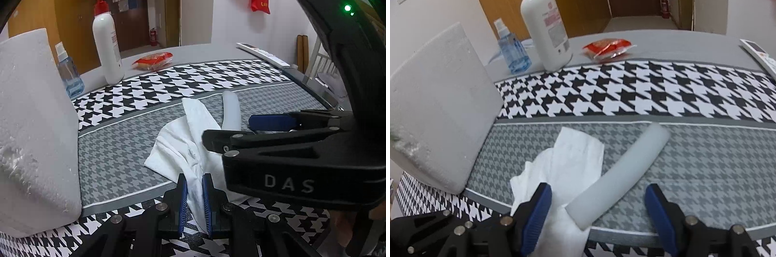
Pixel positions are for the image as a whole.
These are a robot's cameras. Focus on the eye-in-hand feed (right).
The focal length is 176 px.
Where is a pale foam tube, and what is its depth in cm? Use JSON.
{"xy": [621, 171], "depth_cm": 13.1}
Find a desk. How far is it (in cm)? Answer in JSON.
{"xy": [712, 163], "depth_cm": 12.7}
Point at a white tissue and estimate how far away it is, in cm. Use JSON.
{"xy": [569, 163], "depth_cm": 15.0}
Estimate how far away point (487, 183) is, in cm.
16.7
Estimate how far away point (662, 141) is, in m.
0.145
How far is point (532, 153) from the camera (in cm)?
17.9
